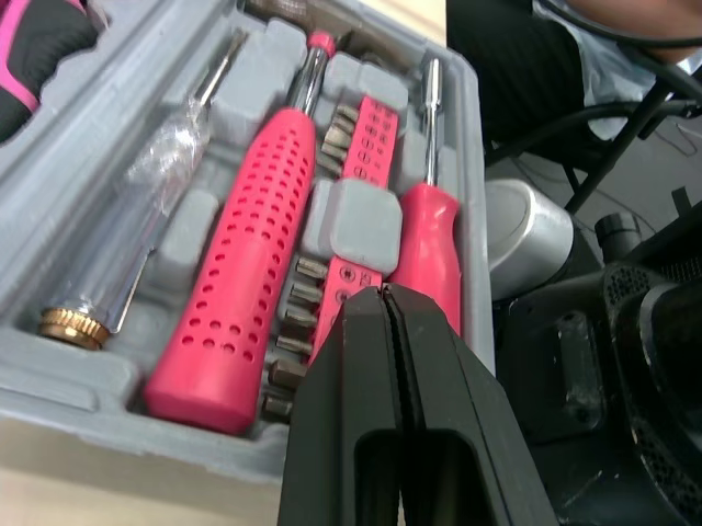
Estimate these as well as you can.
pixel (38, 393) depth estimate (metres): 0.078
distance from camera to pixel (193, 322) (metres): 0.099
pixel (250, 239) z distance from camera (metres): 0.112
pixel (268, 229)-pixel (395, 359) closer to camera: pixel (395, 359)
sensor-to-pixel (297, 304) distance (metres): 0.118
